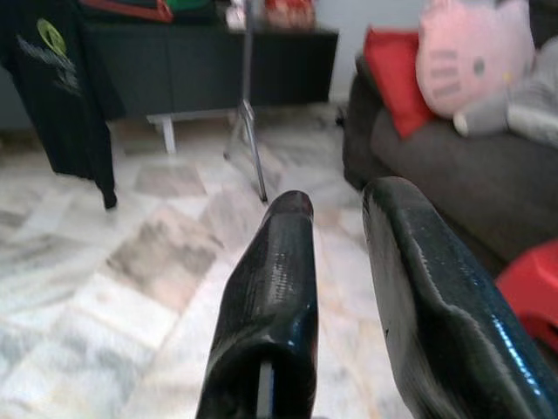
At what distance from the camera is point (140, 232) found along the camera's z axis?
1157 millimetres

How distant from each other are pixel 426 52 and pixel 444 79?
0.103 m

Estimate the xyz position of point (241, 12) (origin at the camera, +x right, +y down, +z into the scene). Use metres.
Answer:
(-0.148, -0.761, 1.397)

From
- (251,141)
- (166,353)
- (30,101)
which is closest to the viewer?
(166,353)

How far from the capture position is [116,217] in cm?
120.9

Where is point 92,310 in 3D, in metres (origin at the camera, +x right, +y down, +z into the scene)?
(-0.483, 0.275, 0.906)

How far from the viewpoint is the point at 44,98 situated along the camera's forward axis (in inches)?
39.58

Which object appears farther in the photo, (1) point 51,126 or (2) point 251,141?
(2) point 251,141

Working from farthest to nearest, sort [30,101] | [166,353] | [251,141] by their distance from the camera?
[251,141] > [30,101] > [166,353]

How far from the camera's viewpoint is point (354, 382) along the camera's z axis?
828 mm

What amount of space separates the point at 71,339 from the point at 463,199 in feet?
3.561

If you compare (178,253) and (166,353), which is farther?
(178,253)

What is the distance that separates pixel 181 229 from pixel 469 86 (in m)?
0.983

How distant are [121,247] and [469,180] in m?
1.045

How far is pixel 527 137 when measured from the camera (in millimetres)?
982

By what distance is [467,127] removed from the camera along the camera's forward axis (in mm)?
1002

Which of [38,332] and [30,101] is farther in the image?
[30,101]

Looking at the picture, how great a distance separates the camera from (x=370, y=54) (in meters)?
1.143

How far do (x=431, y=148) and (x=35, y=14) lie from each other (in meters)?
1.108

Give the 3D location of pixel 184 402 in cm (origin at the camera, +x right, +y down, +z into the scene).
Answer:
(-20.5, 43.0, 75.6)

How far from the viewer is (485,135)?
100.2cm

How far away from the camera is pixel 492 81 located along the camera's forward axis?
3.296 ft

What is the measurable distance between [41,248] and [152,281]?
0.378m
